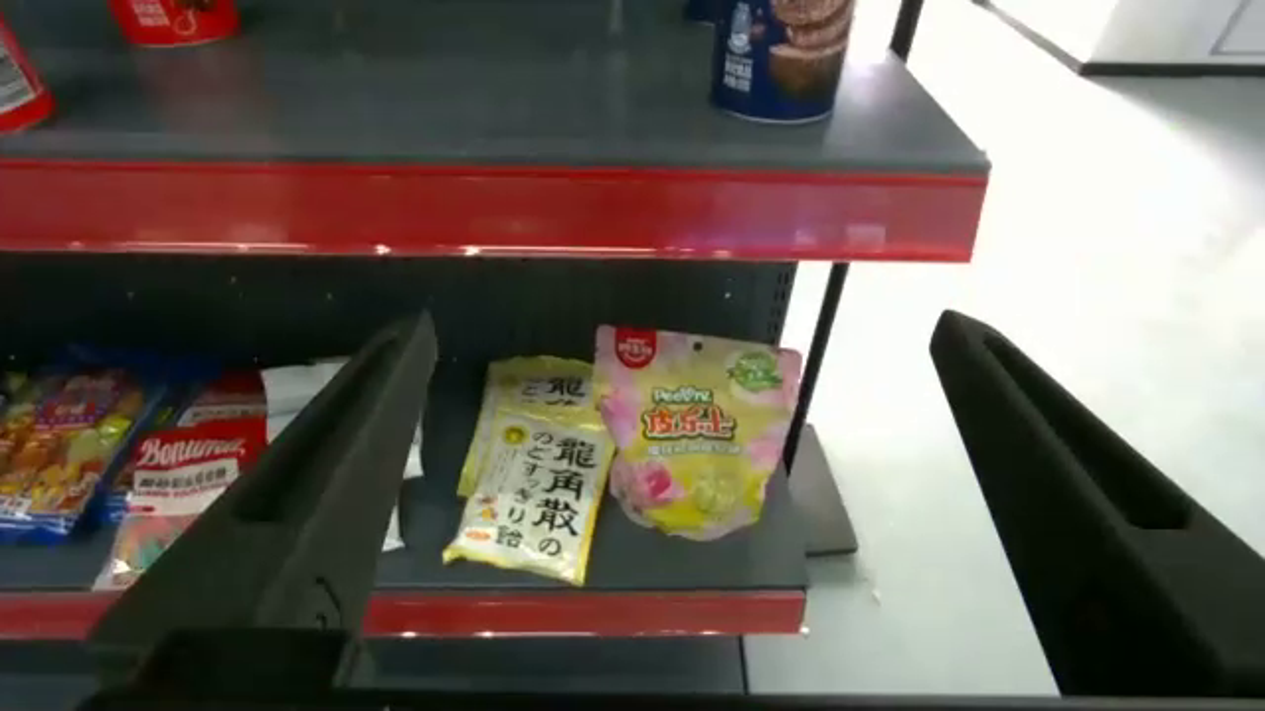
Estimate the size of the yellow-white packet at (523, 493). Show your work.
True size ≈ 11.7 cm
Edges: (479, 483), (597, 510)
Size in pixels = √((597 − 479)² + (510 − 483)²) = 121 px
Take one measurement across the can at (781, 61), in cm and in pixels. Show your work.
True size ≈ 6.0 cm
Edges: (714, 61), (843, 61)
Size in pixels = 843 − 714 = 129 px
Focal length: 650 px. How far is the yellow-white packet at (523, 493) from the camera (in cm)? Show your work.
Distance = focal length × true size / size in pixels = 650 × 11.7 / 121 = 62.9 cm
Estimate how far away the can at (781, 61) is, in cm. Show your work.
Distance = focal length × true size / size in pixels = 650 × 6.0 / 129 = 30.2 cm
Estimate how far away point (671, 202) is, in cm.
28.7
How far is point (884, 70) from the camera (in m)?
0.374
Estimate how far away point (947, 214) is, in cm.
29.2
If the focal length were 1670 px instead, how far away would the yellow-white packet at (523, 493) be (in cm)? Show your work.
Distance = focal length × true size / size in pixels = 1670 × 11.7 / 121 = 161.5 cm
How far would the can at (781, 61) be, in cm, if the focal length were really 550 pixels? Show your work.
Distance = focal length × true size / size in pixels = 550 × 6.0 / 129 = 25.6 cm
